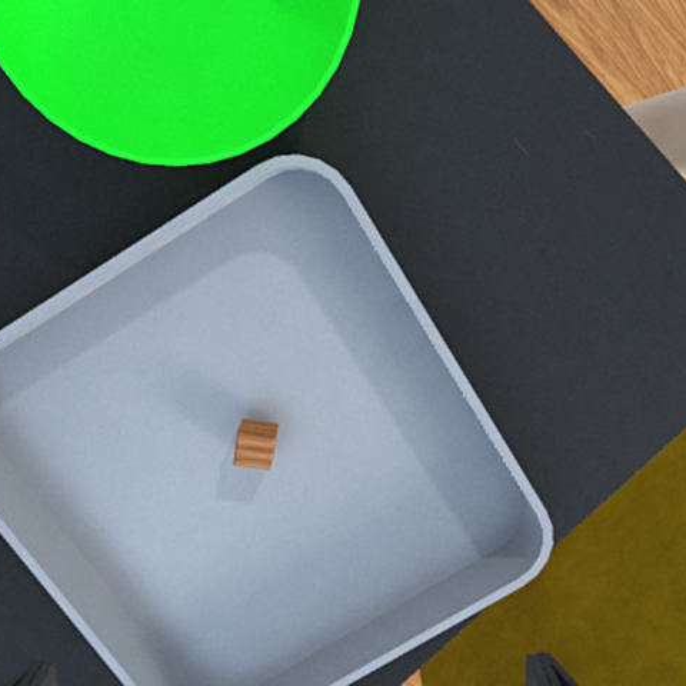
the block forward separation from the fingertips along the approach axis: 242 millimeters
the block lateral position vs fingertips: left by 38 millimeters
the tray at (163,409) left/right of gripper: left
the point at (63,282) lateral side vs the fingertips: left
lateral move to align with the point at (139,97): left by 96 millimeters
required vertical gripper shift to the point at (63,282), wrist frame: up by 52 millimeters
